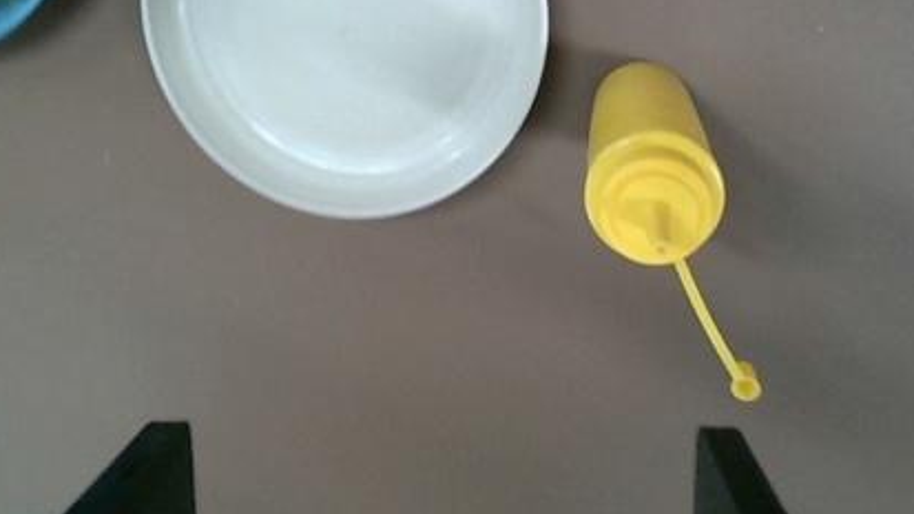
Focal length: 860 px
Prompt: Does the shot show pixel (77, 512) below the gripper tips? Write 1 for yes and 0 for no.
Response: 1

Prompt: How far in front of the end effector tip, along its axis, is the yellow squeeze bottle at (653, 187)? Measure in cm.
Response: roughly 11.9 cm

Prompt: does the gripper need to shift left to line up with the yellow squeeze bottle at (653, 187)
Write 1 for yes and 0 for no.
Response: 0

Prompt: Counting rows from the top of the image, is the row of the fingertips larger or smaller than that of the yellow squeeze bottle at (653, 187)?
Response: larger

